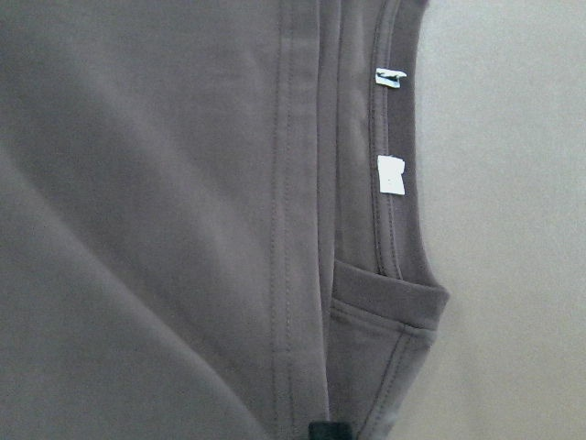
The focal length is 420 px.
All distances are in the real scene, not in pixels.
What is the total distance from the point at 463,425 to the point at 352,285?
7.4 cm

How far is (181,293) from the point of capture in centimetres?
17.8

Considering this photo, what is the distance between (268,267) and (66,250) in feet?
0.278

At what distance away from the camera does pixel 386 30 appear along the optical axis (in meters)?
0.229

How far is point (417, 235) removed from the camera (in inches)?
7.78

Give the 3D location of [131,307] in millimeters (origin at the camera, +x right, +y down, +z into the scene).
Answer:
(-67, 36, 174)

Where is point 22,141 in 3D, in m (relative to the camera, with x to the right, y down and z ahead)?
(-0.120, -0.034, 0.187)

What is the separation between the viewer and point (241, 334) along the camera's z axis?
174 mm

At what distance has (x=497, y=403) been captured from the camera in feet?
0.599

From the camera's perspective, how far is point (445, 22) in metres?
0.236

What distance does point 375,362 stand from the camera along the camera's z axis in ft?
0.590

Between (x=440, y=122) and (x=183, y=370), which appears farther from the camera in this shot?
(x=440, y=122)

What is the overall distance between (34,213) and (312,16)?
0.546ft

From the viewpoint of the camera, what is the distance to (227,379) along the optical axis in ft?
0.548

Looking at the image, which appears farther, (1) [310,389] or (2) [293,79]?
(2) [293,79]

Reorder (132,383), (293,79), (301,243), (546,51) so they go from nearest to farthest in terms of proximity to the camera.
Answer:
(132,383) < (301,243) < (293,79) < (546,51)

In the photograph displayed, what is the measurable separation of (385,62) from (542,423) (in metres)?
0.185

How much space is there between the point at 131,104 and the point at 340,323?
138mm

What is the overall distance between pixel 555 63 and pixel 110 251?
0.253 m

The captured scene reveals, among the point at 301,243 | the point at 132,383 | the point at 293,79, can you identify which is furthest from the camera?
the point at 293,79

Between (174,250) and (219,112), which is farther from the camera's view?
(219,112)

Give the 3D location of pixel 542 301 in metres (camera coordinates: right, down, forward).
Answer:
(0.116, 0.039, 0.198)

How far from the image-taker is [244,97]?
20.6 centimetres
